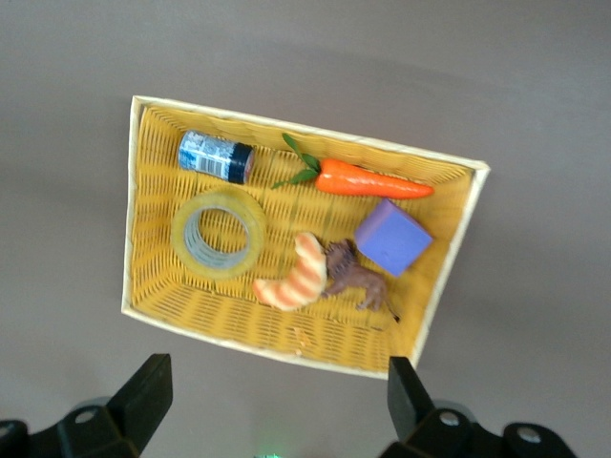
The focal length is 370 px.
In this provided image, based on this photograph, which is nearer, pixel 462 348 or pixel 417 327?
pixel 417 327

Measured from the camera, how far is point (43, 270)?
1.778ft

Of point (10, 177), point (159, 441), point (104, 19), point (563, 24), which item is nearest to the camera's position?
point (563, 24)

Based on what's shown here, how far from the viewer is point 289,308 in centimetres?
49.1

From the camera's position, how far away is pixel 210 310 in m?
0.510

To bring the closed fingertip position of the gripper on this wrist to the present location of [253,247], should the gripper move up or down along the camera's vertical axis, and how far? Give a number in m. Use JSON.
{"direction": "up", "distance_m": 0.039}

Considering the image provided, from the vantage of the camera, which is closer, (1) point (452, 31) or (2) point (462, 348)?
(1) point (452, 31)

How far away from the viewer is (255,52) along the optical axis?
437 millimetres

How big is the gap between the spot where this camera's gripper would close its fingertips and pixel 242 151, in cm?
30.8

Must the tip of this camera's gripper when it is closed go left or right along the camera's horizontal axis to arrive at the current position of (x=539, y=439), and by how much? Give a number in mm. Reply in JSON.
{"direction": "right", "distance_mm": 70}

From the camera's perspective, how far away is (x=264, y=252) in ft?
1.658

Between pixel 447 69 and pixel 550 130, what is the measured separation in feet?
0.477

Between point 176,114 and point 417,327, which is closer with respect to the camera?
point 176,114

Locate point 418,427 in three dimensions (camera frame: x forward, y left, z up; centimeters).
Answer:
(10.3, -3.1, -5.6)

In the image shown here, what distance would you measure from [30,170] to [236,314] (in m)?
0.343

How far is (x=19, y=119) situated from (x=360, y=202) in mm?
458

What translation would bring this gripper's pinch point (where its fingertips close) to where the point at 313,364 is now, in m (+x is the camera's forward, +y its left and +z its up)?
(0.310, -0.018, -0.112)

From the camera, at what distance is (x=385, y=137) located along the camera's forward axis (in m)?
0.454

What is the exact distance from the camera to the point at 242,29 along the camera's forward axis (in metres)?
0.430

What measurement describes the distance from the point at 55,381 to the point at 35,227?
26.4cm

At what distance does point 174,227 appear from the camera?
45.1cm

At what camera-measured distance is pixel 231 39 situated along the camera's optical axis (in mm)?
435

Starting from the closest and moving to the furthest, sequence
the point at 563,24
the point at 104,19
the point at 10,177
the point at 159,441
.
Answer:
the point at 563,24 < the point at 104,19 < the point at 10,177 < the point at 159,441

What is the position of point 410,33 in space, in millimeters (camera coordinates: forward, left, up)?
(419, -117, 225)

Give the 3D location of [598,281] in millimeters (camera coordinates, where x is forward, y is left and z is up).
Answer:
(487, -386, -68)

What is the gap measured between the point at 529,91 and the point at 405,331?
32.8cm

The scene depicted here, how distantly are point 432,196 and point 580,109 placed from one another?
0.194 metres
